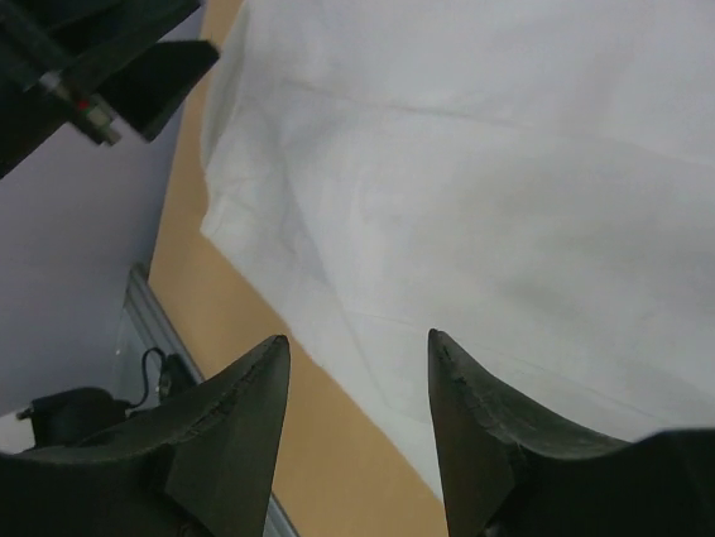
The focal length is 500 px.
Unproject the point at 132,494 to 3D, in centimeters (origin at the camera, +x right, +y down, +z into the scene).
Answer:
(-2.5, 2.5, 5.5)

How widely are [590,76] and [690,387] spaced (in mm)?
132

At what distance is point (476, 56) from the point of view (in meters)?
0.26

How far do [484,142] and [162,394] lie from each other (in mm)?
486

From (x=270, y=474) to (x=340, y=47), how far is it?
11.96 inches

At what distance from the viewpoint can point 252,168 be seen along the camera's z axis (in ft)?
1.43

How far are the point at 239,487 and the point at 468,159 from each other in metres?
0.20

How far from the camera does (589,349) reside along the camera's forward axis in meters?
0.20

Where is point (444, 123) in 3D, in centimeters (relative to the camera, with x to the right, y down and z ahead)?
(4.6, -7.8, 26.8)

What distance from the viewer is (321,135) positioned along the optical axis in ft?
1.14

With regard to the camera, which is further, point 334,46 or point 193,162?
point 193,162

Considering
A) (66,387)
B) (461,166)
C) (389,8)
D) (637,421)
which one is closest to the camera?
(637,421)

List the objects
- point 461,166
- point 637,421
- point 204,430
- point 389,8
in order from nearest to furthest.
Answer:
point 204,430 < point 637,421 < point 461,166 < point 389,8

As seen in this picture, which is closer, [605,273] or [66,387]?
[605,273]

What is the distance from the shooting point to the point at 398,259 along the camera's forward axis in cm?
28.7

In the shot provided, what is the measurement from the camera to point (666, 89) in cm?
18.7

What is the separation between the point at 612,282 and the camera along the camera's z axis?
197 millimetres

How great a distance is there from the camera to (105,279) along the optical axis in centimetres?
69.4

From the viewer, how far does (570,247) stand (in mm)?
210

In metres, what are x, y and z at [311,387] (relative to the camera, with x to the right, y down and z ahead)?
(-0.034, 0.088, 0.370)

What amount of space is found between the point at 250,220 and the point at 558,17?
287 mm

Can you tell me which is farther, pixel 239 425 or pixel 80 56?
pixel 80 56

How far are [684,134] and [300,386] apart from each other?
296 mm
